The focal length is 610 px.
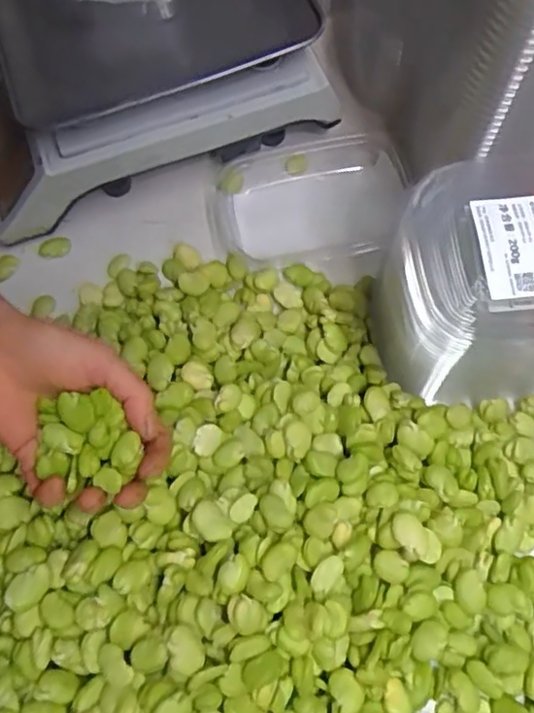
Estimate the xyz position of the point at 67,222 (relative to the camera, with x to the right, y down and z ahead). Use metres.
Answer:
(-0.178, -0.120, 0.537)

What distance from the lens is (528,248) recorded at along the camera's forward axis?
344 mm

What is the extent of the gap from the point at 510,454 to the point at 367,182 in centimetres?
25.6

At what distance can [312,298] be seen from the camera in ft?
1.613

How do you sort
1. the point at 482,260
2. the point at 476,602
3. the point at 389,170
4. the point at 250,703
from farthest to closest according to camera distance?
the point at 389,170 → the point at 476,602 → the point at 250,703 → the point at 482,260

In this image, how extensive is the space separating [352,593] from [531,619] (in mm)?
121

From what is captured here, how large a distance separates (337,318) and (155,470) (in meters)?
0.195

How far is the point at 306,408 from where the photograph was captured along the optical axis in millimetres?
439

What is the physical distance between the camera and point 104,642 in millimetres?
381

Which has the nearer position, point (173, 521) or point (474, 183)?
point (474, 183)

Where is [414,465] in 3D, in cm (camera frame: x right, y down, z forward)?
(10.2, 7.4, 43.1)

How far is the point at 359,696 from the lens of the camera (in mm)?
408

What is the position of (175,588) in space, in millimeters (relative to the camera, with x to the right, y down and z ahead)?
(-55, 137, 384)

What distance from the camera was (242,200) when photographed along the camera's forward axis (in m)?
0.534

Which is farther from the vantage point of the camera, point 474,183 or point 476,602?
point 476,602

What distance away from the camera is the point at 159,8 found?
449mm

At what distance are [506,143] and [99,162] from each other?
305 millimetres

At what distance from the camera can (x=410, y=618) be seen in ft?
1.354

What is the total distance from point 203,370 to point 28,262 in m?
0.203

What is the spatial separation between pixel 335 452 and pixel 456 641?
14.3cm

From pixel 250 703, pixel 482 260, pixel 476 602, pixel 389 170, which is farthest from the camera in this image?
pixel 389 170

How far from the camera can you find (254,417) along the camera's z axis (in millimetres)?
442

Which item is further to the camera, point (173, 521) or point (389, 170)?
point (389, 170)
